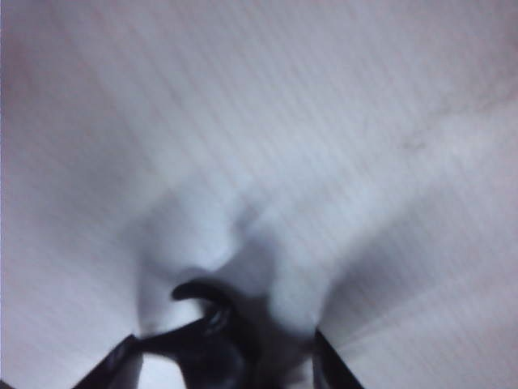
**How far from the camera would you say the black cat located at (212, 340) is?
[A] 199 millimetres [B] 96 millimetres [C] 413 millimetres**
B

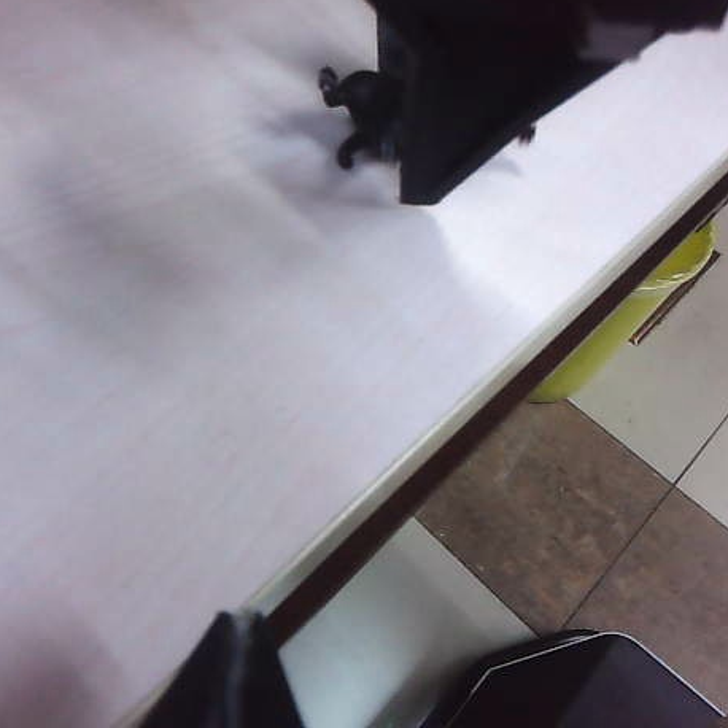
**How far from the camera would you say the black cat located at (350, 105) is?
[A] 301 millimetres [B] 444 millimetres [C] 138 millimetres [D] 203 millimetres**
D

